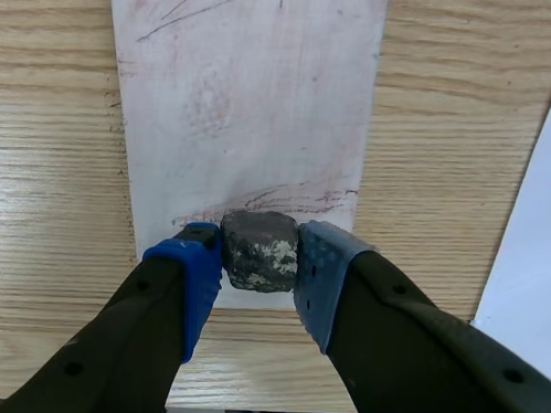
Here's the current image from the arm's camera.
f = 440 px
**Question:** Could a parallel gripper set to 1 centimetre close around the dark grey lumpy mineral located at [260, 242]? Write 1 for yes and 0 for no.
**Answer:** 0

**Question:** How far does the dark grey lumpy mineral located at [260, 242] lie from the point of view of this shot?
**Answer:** Maybe 0.126 metres.

